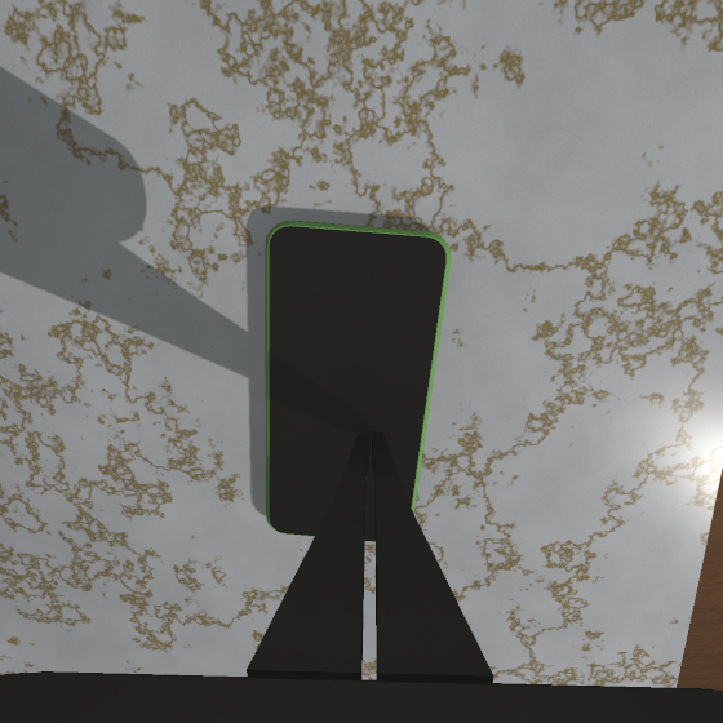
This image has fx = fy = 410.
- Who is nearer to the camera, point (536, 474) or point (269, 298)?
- point (269, 298)
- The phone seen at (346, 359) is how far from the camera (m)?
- 0.173 metres
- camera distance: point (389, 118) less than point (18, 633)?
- yes
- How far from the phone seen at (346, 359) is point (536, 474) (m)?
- 0.109 metres
